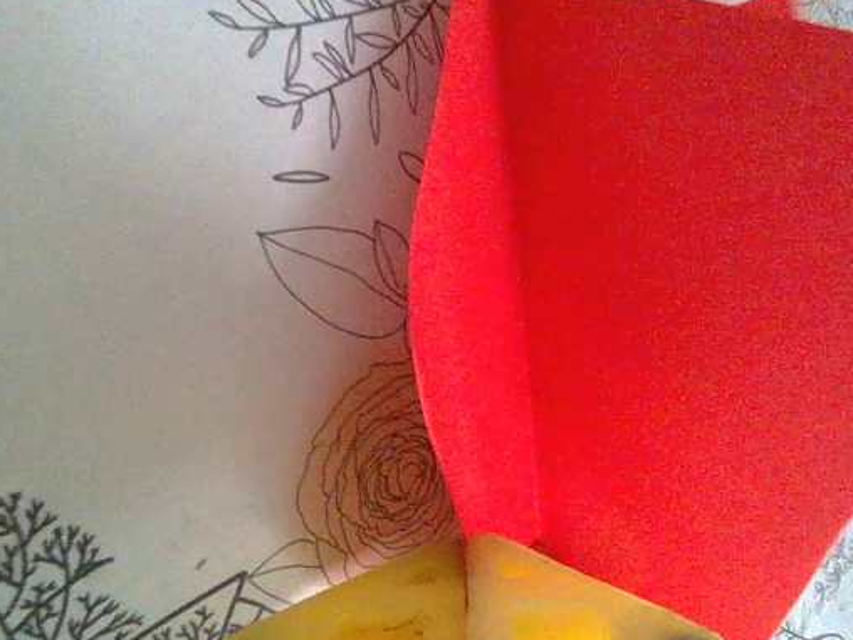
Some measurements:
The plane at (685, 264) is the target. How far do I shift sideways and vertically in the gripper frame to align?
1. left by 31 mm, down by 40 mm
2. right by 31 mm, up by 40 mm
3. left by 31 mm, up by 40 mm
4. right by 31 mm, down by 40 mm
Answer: 2. right by 31 mm, up by 40 mm
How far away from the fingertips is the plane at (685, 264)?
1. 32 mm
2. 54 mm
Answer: 2. 54 mm
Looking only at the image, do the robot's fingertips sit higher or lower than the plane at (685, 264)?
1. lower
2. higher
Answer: 1. lower
